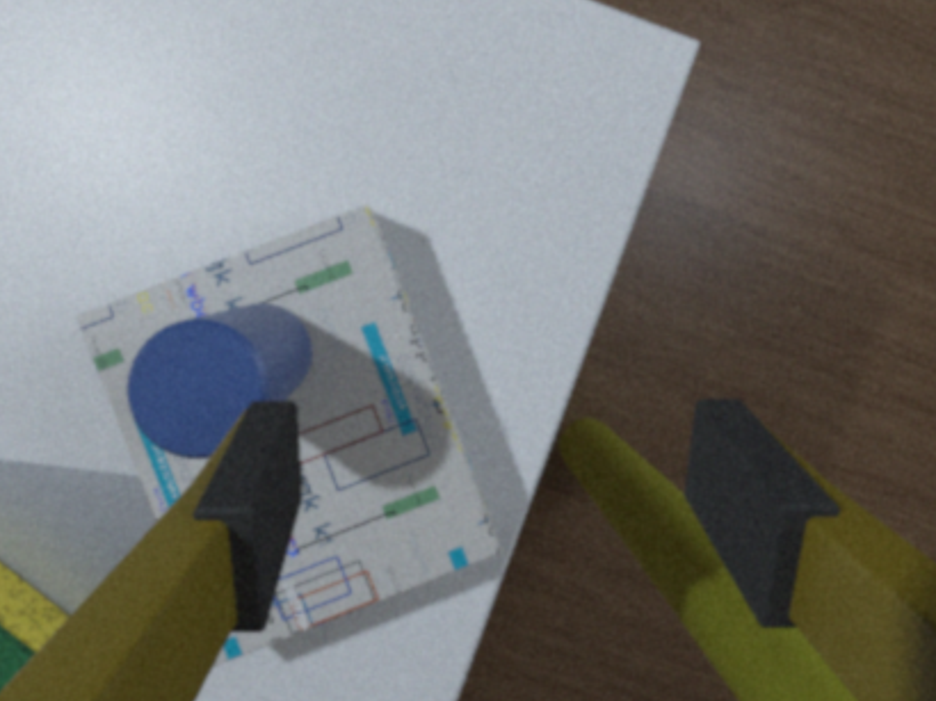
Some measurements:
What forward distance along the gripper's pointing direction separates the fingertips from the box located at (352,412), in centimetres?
14.3
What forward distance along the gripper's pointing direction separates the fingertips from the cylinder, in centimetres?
7.6
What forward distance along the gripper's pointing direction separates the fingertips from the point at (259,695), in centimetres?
14.1
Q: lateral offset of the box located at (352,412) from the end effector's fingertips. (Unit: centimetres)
left 3.9
